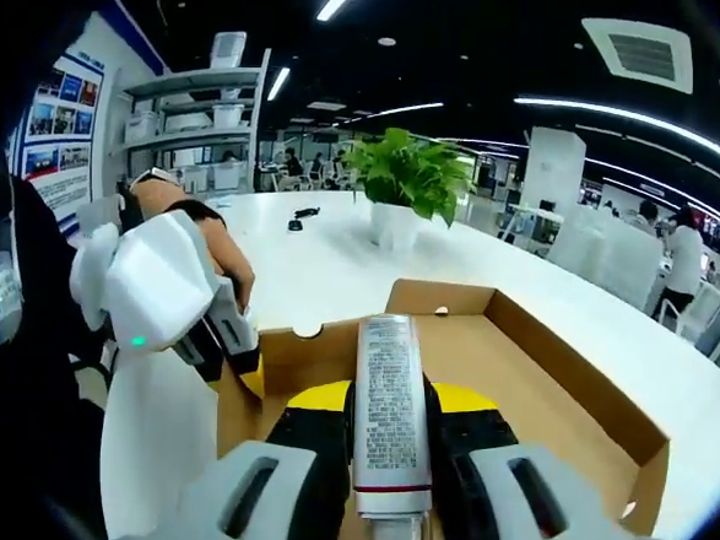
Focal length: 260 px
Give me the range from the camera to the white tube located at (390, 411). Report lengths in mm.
Approx. 90mm
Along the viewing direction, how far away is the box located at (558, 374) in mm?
Approx. 196mm
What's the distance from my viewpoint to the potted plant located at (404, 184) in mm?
Approx. 610mm
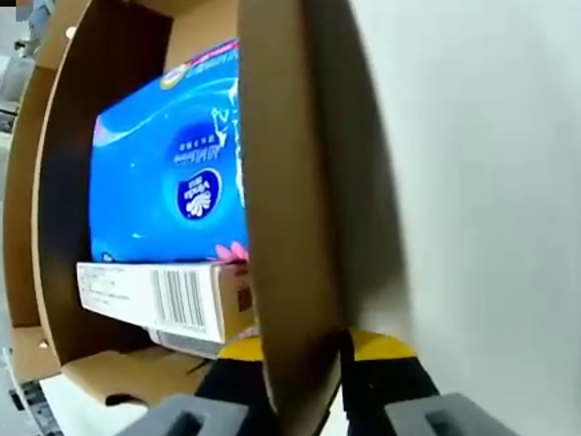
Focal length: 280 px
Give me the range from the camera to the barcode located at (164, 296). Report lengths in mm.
Approx. 101mm
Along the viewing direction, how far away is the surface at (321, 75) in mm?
Approx. 149mm
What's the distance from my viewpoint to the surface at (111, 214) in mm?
Approx. 130mm
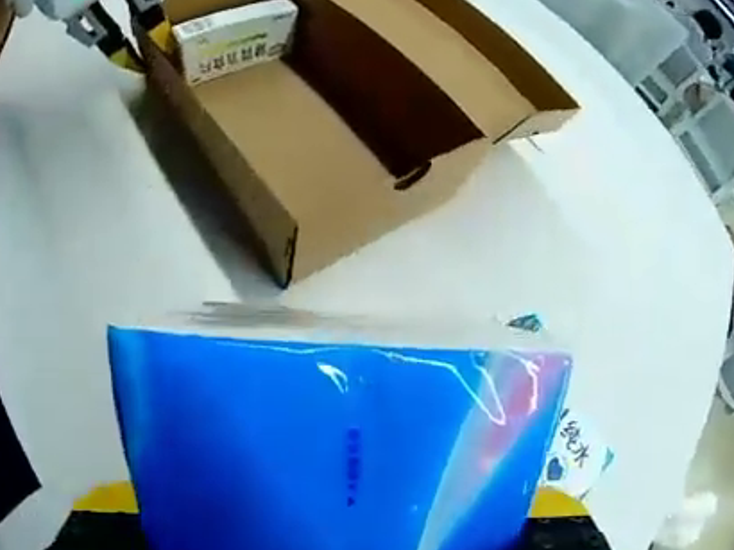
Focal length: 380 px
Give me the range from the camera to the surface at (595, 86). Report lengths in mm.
Approx. 560mm
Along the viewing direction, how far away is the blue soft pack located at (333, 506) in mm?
Approx. 54mm
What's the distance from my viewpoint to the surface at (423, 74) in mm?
Approx. 251mm
